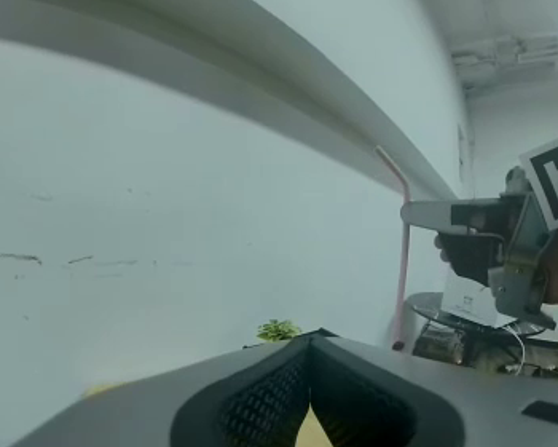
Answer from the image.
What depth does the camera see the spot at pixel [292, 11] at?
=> 404 millimetres
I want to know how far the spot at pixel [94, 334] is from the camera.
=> 362 millimetres
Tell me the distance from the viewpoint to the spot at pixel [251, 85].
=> 549 millimetres
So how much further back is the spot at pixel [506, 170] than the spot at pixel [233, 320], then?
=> 1470 millimetres
